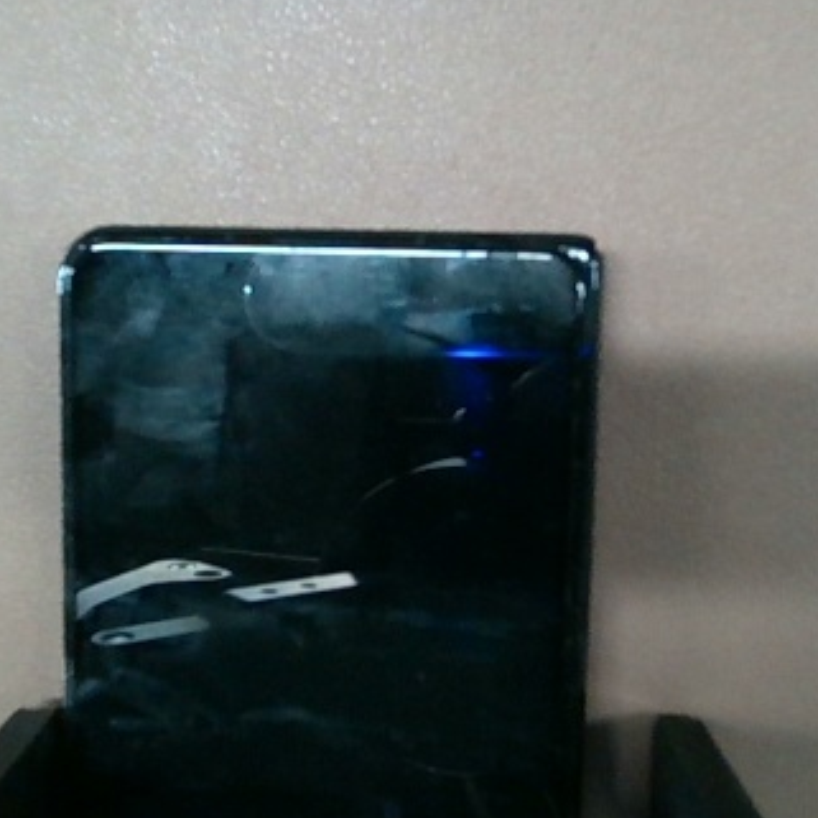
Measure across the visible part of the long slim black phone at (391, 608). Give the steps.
Real span ≈ 7.1 cm
Edge pixels: (65, 607), (588, 610)
Span in the image = √((588 − 65)² + (610 − 607)²) = 523 px
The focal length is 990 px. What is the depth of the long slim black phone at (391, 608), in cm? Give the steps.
Depth = focal length × real span ÷ span in the image = 990 × 7.1 ÷ 523 = 13.4 cm
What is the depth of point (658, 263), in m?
0.134
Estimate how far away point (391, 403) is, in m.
0.128
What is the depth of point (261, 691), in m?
0.134
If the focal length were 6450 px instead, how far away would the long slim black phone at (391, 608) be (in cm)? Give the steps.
Depth = focal length × real span ÷ span in the image = 6450 × 7.1 ÷ 523 = 87.6 cm
